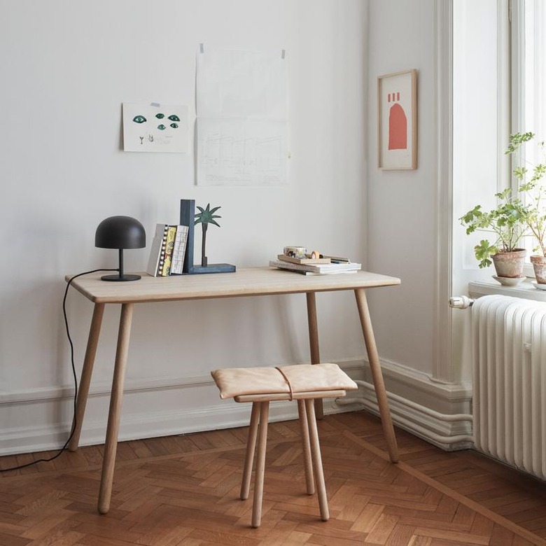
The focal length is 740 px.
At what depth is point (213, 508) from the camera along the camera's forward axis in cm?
258

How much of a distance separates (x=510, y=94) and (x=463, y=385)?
4.18 feet

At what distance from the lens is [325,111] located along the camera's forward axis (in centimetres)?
361

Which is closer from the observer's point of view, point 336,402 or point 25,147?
point 25,147

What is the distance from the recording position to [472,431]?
299 cm

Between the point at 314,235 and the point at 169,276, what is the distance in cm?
90

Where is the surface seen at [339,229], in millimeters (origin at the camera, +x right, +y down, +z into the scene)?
(330, -215, 3691)

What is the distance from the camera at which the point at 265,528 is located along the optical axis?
2.43 m

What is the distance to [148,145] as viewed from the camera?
3.25m

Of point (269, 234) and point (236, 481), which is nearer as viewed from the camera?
point (236, 481)

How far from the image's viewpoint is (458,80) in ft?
10.2

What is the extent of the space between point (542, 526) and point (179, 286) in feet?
4.84

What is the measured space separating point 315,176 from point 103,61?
1122 millimetres

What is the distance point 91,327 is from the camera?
9.77 feet

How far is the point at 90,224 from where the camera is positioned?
10.5 feet

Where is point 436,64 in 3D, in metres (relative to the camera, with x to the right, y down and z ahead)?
(0.70, -0.90, 3.19)

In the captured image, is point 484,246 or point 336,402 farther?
point 336,402

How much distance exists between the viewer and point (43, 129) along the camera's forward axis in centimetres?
308

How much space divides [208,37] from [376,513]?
2149mm

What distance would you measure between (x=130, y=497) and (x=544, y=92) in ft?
7.51

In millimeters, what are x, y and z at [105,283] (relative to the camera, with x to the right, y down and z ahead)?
(-633, 41, 2791)
